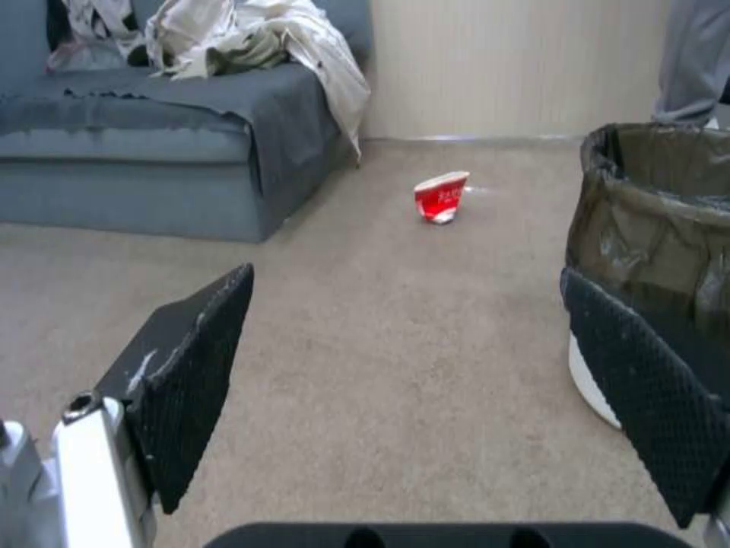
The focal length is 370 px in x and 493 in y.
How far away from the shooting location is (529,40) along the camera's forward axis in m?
1.289

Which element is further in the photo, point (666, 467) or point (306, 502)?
point (306, 502)

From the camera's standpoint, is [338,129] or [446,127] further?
[446,127]

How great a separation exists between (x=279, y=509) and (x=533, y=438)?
0.324 meters

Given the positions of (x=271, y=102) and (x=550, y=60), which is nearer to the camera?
(x=271, y=102)

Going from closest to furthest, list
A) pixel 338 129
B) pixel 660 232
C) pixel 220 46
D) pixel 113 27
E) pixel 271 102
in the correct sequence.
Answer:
pixel 660 232
pixel 271 102
pixel 220 46
pixel 338 129
pixel 113 27

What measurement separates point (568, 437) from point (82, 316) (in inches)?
35.22

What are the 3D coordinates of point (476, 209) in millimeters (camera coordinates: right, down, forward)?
(301, -139, 1005)

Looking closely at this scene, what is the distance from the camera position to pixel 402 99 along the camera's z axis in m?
1.468

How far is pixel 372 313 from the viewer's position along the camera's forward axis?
2.317 ft

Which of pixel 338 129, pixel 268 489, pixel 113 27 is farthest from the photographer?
pixel 113 27

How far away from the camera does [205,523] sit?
1.373 feet

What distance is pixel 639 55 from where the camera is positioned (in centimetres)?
123.0

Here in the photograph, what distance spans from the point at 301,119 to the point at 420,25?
2.086 ft

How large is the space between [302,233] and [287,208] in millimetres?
94

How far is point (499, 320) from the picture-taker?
673 millimetres

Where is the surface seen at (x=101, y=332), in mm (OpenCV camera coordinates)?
(-511, 78, 717)

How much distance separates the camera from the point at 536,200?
1.025 meters

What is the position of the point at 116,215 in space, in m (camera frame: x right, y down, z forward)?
(-0.702, -0.133, 1.046)

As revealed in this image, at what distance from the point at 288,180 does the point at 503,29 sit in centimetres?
88.3

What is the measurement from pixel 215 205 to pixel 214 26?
0.592 m

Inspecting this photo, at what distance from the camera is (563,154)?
1265mm

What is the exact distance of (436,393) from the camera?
1.798ft
